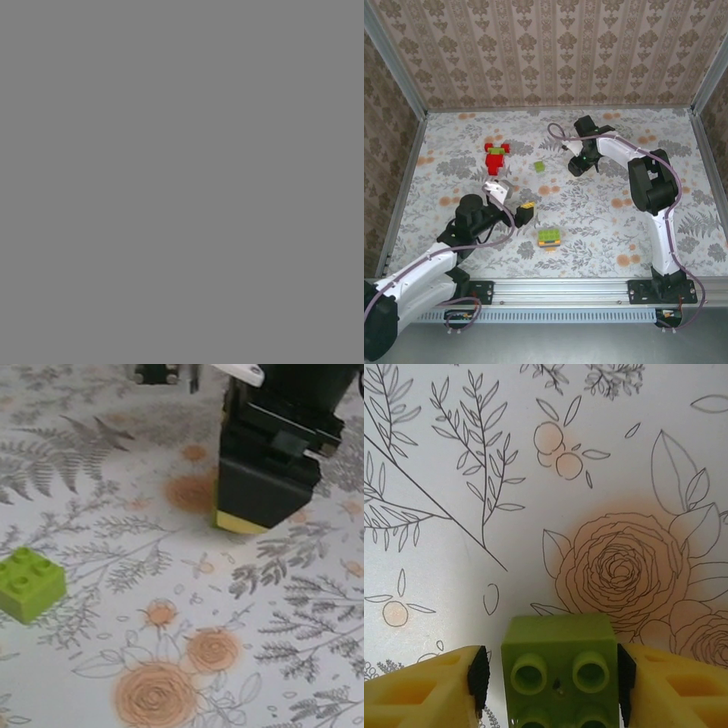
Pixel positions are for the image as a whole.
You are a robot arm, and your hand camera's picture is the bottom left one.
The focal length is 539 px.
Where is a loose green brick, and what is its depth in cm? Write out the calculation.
Position in the image: (24, 584)
Endpoints: (6, 558), (45, 610)
Apparent span = √((45 − 6)² + (610 − 558)²) = 65 px
Real span ≈ 3.6 cm
Distance = focal length × real span / apparent span = 539 × 3.6 / 65 = 29.9 cm
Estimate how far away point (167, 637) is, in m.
0.298
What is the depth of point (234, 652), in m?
0.297
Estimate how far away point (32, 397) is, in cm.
47.2
